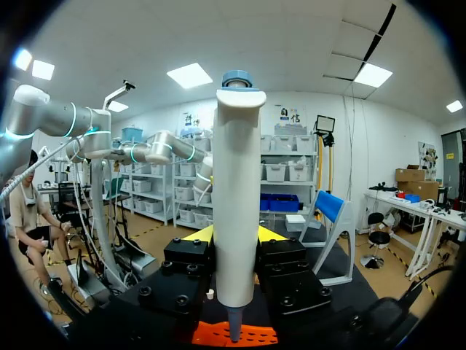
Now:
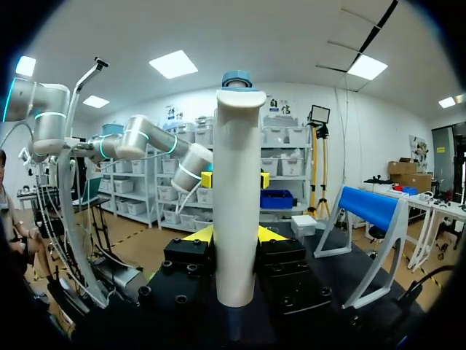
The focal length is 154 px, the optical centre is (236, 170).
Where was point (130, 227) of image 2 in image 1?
[146, 224]
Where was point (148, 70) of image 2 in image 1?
[165, 80]
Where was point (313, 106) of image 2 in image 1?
[318, 116]
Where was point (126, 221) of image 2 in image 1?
[142, 218]
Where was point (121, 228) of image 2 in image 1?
[138, 224]
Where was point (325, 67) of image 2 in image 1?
[332, 76]
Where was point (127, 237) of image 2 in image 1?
[143, 232]
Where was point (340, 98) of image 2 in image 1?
[348, 106]
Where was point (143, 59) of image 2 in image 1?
[159, 70]
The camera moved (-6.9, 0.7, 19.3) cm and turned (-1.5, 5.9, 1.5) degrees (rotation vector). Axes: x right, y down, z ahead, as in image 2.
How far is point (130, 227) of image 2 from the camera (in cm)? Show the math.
In image 1: (146, 224)
Lens distortion: too large to triangulate
Depth ≈ 213.4 cm
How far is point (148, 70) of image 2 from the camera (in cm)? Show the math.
In image 1: (165, 80)
Lens distortion: too large to triangulate
Depth ≈ 183.5 cm
